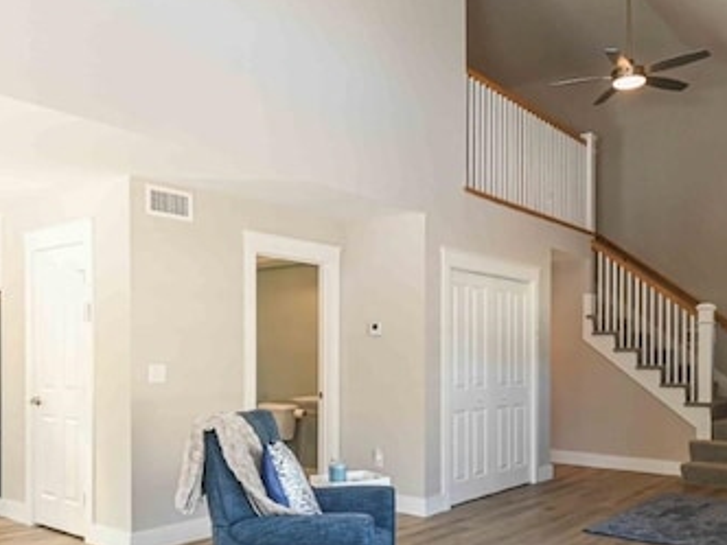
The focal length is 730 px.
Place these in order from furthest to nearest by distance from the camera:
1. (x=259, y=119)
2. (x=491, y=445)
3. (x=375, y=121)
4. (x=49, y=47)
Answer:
(x=491, y=445) > (x=375, y=121) > (x=259, y=119) > (x=49, y=47)

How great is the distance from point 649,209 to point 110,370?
21.3 ft

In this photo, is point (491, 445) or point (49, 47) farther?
point (491, 445)

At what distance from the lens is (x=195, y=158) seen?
4291mm

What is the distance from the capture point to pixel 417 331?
5648 mm

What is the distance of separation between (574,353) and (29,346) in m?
5.34

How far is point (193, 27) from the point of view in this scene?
4.09 m

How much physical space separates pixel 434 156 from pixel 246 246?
1.64 m

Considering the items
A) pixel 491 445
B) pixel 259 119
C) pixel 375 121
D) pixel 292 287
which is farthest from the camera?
pixel 292 287

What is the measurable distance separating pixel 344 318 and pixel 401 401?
0.89 m

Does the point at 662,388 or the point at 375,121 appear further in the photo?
the point at 662,388

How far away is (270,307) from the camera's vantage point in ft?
29.3

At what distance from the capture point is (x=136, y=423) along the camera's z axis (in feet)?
15.2

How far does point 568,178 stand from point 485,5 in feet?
6.88

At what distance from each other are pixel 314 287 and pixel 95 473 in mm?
4027

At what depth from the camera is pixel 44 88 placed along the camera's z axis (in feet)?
11.4

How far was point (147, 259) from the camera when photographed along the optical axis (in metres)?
4.78

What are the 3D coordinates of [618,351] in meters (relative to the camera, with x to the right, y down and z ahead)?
(2.71, 0.84, 7.48)

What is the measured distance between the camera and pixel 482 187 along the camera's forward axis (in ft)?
21.0

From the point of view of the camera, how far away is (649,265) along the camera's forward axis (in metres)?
8.57

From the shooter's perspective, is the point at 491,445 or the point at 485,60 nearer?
the point at 491,445

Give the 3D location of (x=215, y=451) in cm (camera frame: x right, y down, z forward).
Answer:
(-61, 76, 307)

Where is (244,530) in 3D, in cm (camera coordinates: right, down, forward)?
(-48, 105, 291)
